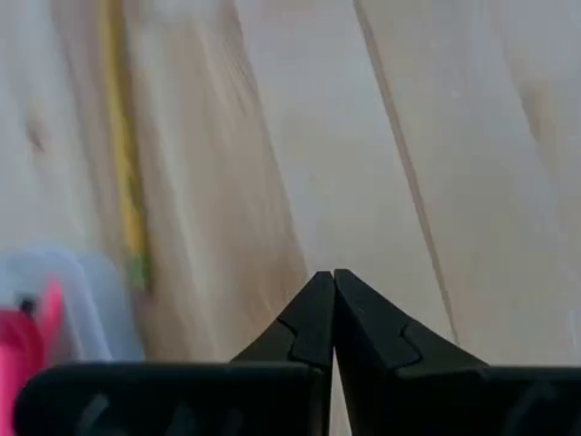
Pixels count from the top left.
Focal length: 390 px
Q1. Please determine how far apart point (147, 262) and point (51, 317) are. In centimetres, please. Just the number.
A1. 4.1

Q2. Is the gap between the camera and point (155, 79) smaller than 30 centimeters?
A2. yep

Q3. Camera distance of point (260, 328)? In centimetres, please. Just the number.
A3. 14.5

